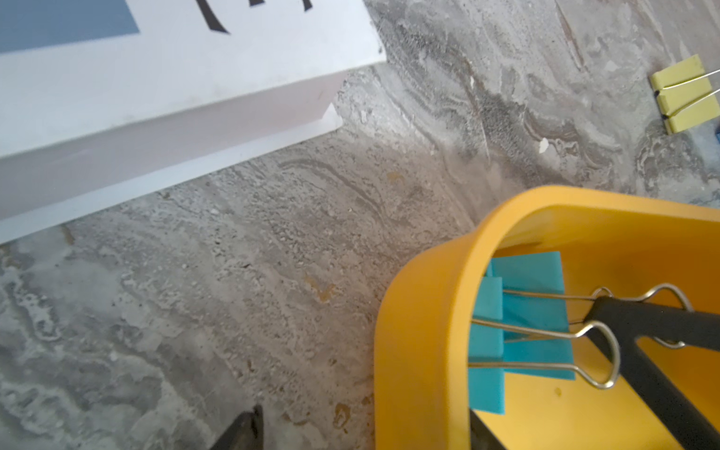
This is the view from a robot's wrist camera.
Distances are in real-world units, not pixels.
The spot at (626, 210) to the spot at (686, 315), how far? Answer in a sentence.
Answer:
From the spot at (626, 210) to the spot at (686, 315) it is 4.8 cm.
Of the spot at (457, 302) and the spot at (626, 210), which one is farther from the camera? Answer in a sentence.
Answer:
Comparing how far the spot at (626, 210) and the spot at (457, 302) are from the camera, the farther is the spot at (626, 210).
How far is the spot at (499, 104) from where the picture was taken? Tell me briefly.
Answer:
The spot at (499, 104) sits 18.4 cm from the camera.
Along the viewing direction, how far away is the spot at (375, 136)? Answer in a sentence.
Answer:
The distance from the camera to the spot at (375, 136) is 14.6 cm.
